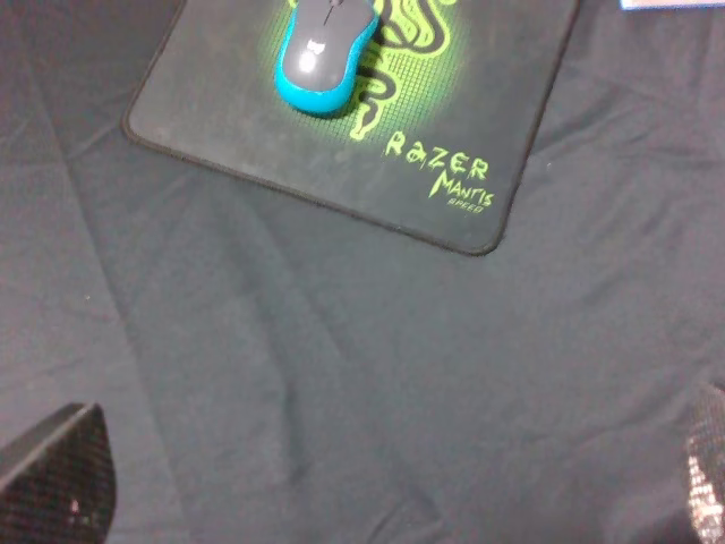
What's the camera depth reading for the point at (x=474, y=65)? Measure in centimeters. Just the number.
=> 49.0
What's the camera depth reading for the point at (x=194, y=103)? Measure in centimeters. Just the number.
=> 47.4
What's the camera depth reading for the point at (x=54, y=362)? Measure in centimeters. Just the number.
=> 42.3
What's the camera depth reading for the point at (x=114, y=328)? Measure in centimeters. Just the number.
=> 43.0
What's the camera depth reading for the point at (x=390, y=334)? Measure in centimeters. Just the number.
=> 43.6
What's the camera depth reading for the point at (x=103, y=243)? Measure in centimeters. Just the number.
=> 44.6
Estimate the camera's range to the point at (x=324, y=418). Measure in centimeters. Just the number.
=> 41.8
